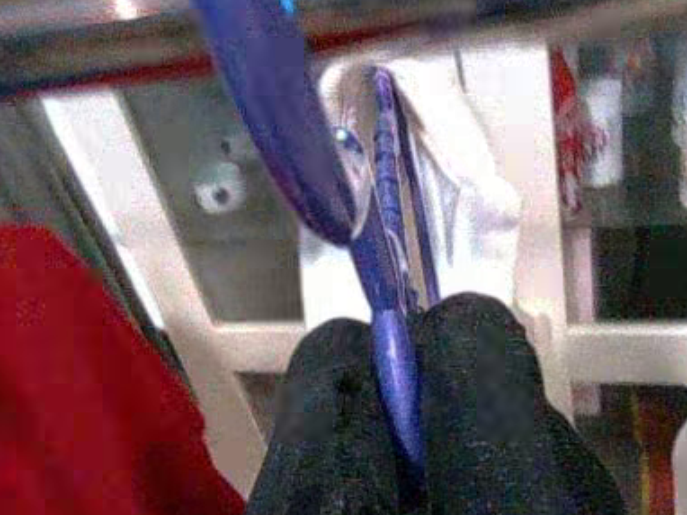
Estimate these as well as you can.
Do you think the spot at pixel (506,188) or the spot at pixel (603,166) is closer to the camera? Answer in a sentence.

Between the spot at pixel (506,188) and the spot at pixel (603,166), the one that comes first in depth is the spot at pixel (506,188).

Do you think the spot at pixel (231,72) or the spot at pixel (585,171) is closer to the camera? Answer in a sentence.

Between the spot at pixel (231,72) and the spot at pixel (585,171), the one that comes first in depth is the spot at pixel (231,72).

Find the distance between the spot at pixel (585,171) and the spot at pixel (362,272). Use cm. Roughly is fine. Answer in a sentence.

The distance from the spot at pixel (585,171) to the spot at pixel (362,272) is 66 cm.

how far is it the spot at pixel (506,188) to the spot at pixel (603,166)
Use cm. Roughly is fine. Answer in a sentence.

From the spot at pixel (506,188) to the spot at pixel (603,166) it is 60 cm.

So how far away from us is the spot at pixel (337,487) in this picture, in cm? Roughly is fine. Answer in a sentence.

The camera is separated from the spot at pixel (337,487) by 6 cm.

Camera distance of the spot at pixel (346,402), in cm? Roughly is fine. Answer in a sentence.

The depth of the spot at pixel (346,402) is 7 cm.

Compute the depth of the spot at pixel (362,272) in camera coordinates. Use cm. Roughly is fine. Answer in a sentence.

From where the picture was taken, the spot at pixel (362,272) is about 8 cm away.

